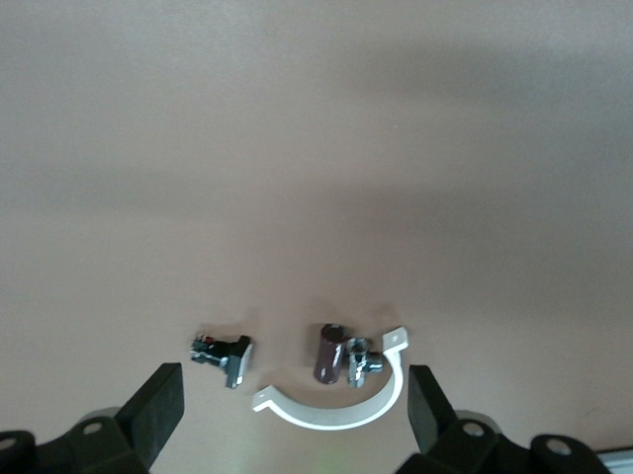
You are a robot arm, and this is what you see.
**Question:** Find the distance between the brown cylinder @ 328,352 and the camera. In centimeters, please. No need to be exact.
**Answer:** 39cm

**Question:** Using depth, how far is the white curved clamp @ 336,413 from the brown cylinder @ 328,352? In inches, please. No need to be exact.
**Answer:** 5in

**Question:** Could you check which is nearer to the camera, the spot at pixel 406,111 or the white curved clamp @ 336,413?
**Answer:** the spot at pixel 406,111

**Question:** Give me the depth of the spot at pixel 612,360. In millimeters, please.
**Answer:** 420mm

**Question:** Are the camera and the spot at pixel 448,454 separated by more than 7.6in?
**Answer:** no

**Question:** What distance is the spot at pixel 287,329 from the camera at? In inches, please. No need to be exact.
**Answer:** 16in

